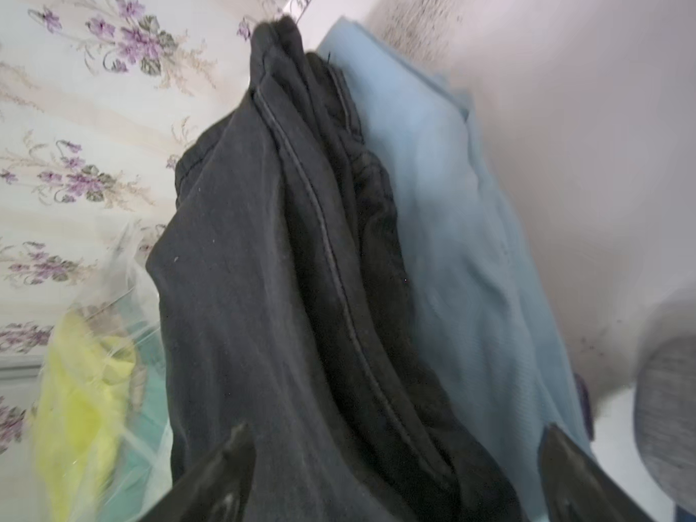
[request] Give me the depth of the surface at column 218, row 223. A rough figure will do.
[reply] 21 cm
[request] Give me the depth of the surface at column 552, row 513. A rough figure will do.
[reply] 8 cm
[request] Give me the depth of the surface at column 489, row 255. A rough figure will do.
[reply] 14 cm
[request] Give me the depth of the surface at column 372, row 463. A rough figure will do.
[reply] 12 cm
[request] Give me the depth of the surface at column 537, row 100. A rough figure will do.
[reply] 19 cm
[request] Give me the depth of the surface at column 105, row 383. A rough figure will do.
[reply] 46 cm
